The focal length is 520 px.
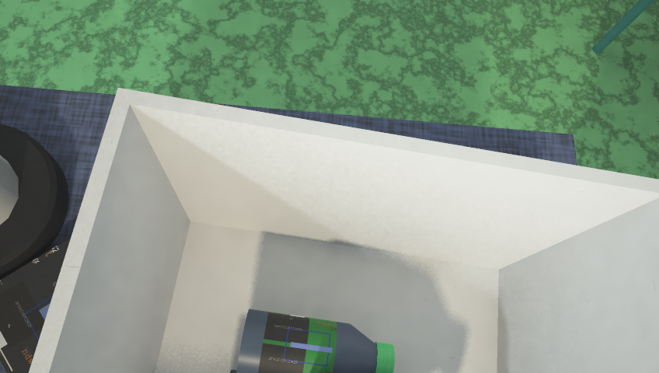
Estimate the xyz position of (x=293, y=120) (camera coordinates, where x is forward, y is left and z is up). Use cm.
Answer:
(26.9, 1.9, 3.4)

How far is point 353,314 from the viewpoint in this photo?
0.454 meters

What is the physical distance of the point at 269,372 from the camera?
368mm

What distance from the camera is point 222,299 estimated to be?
0.446 m

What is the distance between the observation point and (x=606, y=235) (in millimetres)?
326

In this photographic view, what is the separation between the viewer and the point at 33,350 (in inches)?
15.73

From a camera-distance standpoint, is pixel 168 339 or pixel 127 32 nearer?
pixel 168 339

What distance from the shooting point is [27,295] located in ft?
1.352

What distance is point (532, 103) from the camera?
1469 millimetres

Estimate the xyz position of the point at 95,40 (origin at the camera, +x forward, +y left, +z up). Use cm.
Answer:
(138.5, 62.1, 38.6)

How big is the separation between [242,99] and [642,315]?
1.201m

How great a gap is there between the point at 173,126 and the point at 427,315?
11.32 inches

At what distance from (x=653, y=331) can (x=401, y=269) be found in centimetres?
22.6

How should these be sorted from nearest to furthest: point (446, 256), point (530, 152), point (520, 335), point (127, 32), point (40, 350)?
1. point (40, 350)
2. point (520, 335)
3. point (446, 256)
4. point (530, 152)
5. point (127, 32)

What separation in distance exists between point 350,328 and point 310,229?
9.1 centimetres

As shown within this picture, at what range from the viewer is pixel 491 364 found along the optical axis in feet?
1.484

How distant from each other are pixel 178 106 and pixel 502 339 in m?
0.339

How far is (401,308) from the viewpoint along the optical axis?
460mm

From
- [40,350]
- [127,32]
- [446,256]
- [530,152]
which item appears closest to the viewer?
[40,350]

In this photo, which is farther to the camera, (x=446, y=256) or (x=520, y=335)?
(x=446, y=256)

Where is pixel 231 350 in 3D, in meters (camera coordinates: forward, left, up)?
(0.433, 0.081, -0.136)

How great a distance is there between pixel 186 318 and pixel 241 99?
3.286ft

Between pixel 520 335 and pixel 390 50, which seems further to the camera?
pixel 390 50
